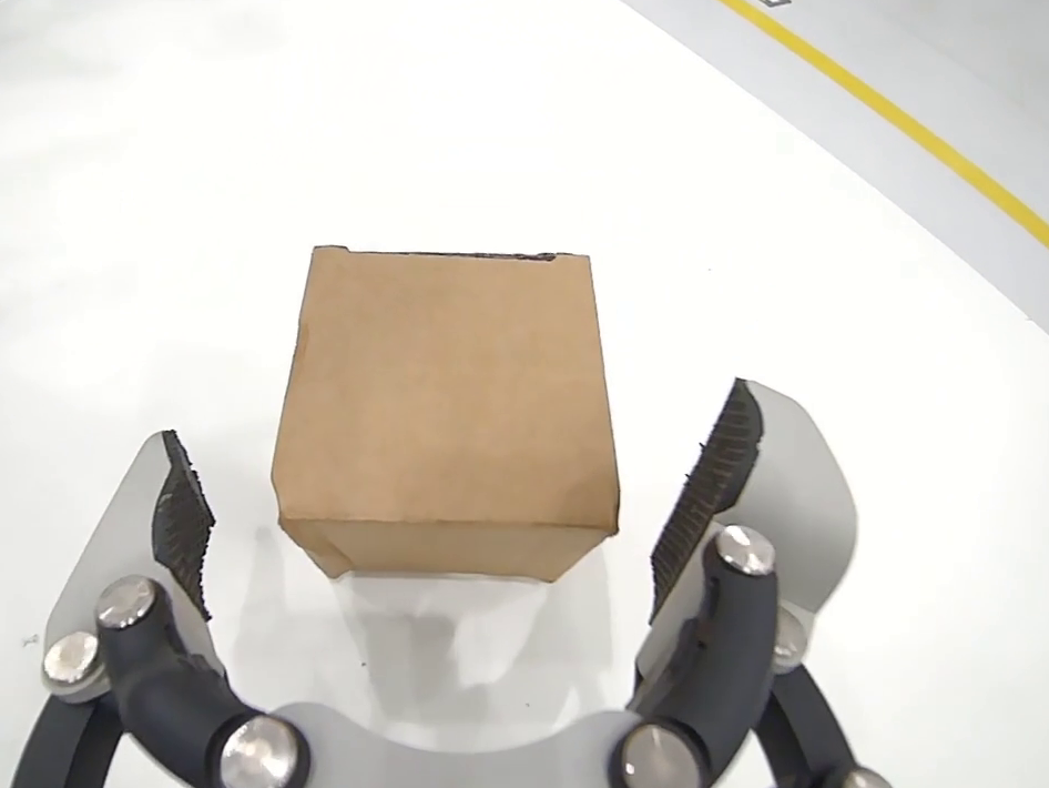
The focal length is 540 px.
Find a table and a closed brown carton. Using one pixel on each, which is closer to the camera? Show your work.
Table: at (4, 223), depth ≈ 27.4 cm
Closed brown carton: at (448, 391), depth ≈ 13.3 cm
Compare the depths: 13.3 < 27.4
Closer: closed brown carton
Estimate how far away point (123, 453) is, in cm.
21.4
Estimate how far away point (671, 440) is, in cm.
22.3
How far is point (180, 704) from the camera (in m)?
0.065
